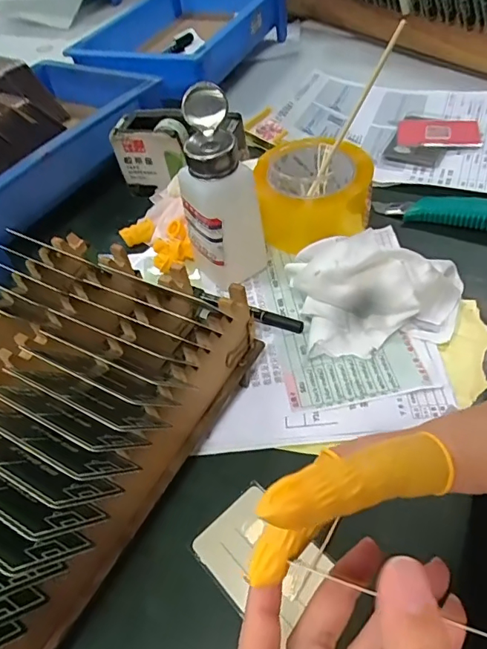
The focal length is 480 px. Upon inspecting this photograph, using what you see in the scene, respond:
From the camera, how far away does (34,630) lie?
0.24 m

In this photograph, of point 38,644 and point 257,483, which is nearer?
point 38,644

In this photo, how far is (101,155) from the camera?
0.50 m

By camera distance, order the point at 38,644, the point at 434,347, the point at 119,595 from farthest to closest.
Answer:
the point at 434,347 → the point at 119,595 → the point at 38,644

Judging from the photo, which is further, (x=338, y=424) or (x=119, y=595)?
(x=338, y=424)

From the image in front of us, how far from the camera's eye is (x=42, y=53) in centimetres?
87.7

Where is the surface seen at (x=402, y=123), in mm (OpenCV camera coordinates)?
(181, -229, 544)

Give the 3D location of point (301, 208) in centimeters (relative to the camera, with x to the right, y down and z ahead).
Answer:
(5.0, -10.1, 41.6)

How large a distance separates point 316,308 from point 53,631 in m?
0.27

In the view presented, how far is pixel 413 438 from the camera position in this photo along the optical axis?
16.7 cm

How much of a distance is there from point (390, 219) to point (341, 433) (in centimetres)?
23.7

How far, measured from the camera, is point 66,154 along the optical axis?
0.47m

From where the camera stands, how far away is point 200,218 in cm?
37.9

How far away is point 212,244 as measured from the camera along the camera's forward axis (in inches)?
15.35

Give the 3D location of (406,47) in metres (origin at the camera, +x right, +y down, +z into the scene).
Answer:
(0.226, -0.385, 0.664)

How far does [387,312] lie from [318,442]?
0.12 metres

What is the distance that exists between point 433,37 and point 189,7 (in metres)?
0.39

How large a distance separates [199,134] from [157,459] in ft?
0.78

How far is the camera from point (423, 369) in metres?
0.35

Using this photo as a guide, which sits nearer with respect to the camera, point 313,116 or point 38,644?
point 38,644

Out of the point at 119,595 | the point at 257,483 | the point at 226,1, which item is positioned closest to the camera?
the point at 119,595

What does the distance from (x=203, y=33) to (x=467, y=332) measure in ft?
2.22

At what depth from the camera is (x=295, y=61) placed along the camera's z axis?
717 mm
